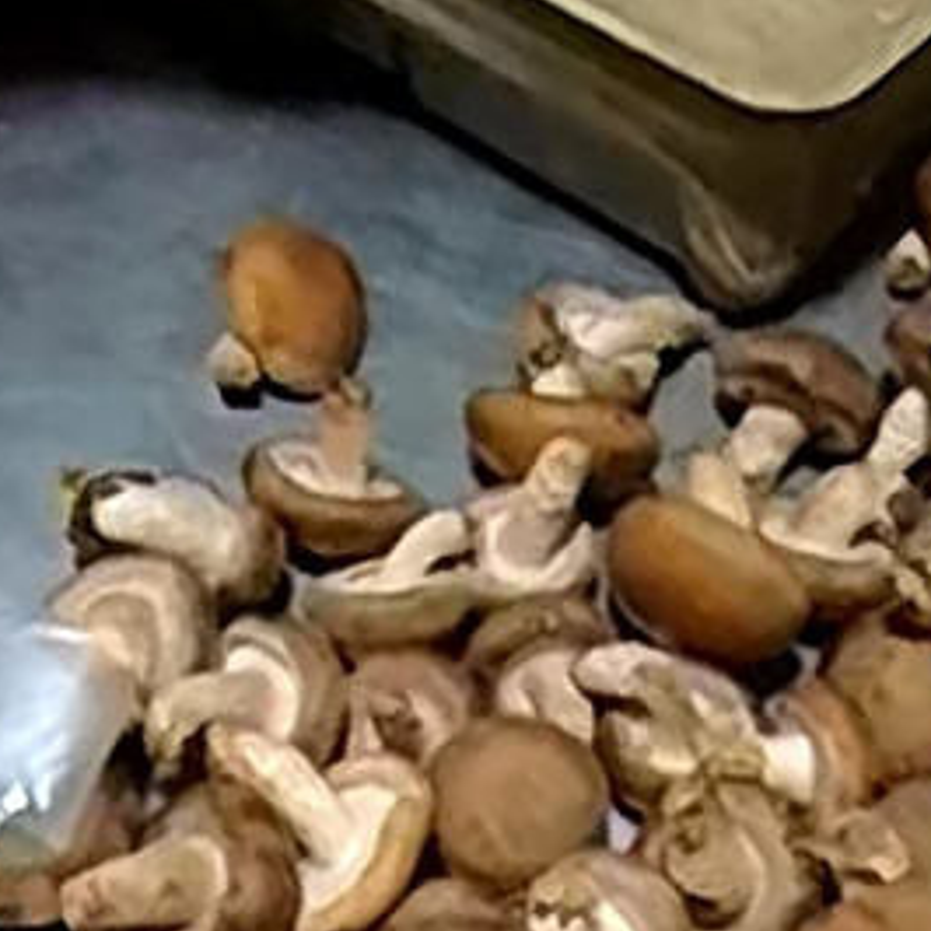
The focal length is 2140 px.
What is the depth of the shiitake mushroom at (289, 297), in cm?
59.6
